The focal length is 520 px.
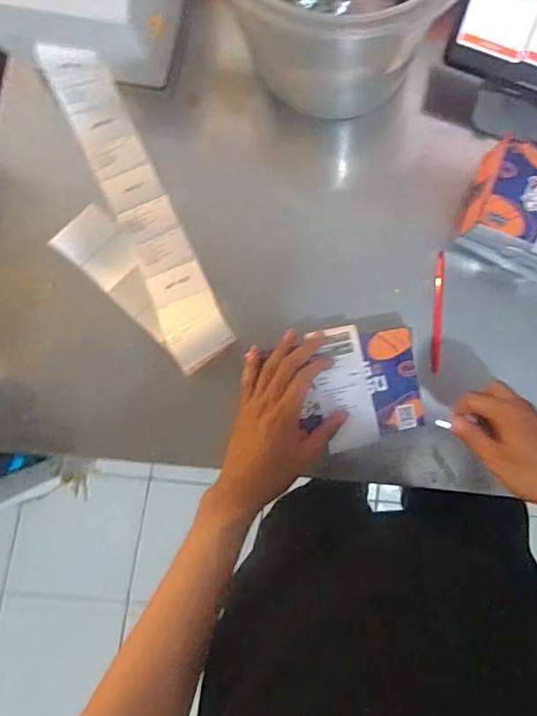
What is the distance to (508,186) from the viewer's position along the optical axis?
1.611ft

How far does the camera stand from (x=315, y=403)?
0.574 meters

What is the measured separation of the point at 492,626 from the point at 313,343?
0.341 metres

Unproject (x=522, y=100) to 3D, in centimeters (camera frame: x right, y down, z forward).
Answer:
(30.8, -31.4, 54.5)

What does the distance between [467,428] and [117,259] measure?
0.430 m

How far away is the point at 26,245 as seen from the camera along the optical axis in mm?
672

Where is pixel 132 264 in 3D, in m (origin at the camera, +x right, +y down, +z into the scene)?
(-0.144, -0.115, 0.638)

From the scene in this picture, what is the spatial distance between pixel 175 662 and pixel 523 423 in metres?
0.344

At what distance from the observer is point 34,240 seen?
0.672m

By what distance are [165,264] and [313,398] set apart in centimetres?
23.2

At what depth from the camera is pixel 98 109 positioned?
0.638m

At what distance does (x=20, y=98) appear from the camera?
656mm

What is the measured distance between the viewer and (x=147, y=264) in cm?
63.4

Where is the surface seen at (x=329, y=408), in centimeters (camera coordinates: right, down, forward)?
(7.3, 4.9, 56.6)

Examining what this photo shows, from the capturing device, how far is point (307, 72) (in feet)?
1.846

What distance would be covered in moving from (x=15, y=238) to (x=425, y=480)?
1.822ft

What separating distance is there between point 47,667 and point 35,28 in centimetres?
149.7

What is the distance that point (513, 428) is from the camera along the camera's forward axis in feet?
1.468
